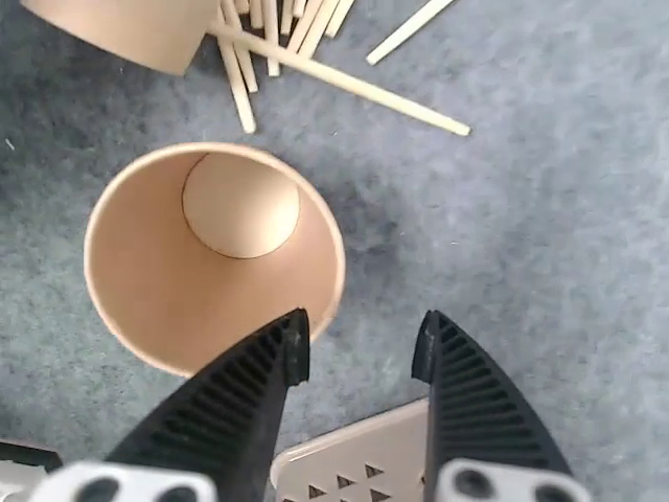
The distance of the upright paper cup near (208, 251) from the grey carpet near (544, 208) is about 17.1 cm.
From the spot at (308, 481) to the spot at (392, 412) it is 5.8 cm.
The real-world distance between the spot at (557, 237) and the spot at (53, 396) is approximately 27.4 cm.
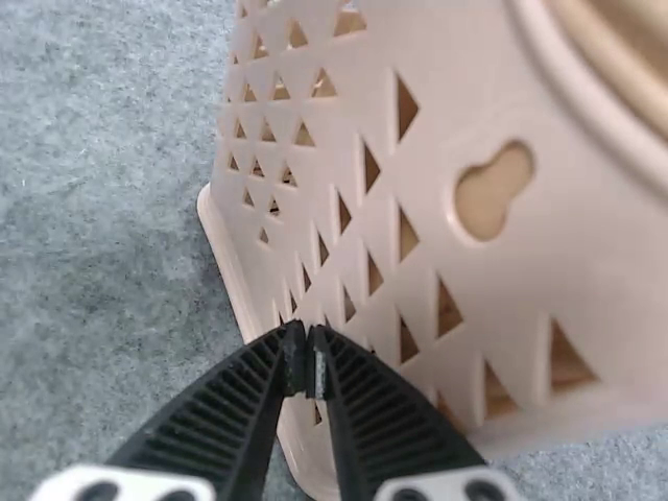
The distance of the spot at (228, 444) from the spot at (259, 268) is about 9.7 cm.
From the spot at (159, 327) to the spot at (72, 225) it is 5.7 cm.
The real-world distance between the spot at (589, 300) and the spot at (132, 18) is approximately 28.5 cm.
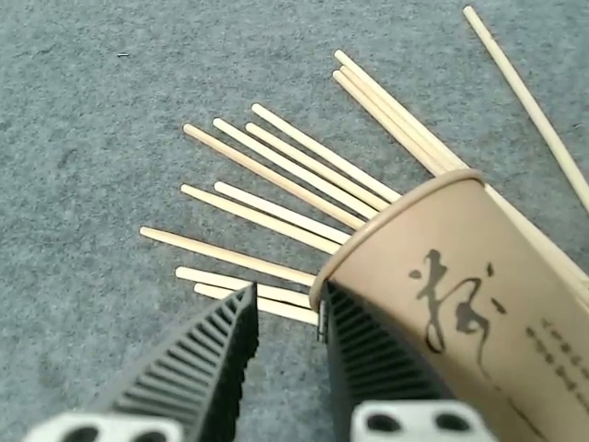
The distance of the spot at (492, 207) from the tipped paper cup near (460, 295) is about 2.8 cm.
From the spot at (298, 213) to the wooden chopsticks near (280, 179) it is 2.4 cm.
The real-world distance between the spot at (258, 239) and the spot at (337, 118) is approximately 8.8 cm.
